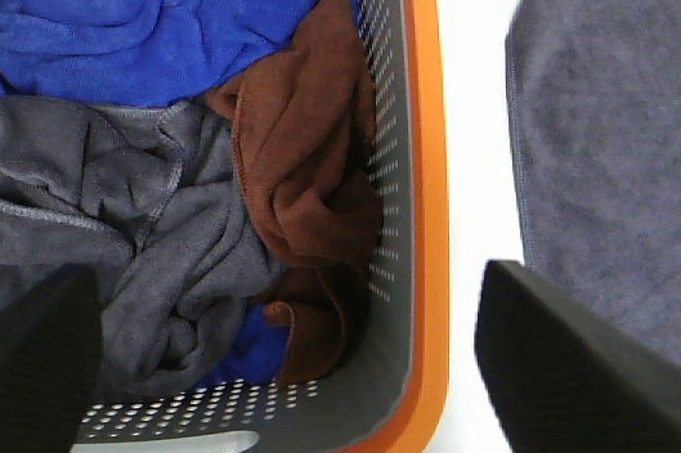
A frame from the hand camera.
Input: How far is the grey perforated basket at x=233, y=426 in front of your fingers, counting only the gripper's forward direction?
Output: 0.126 m.
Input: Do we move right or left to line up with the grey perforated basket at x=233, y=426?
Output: Left.
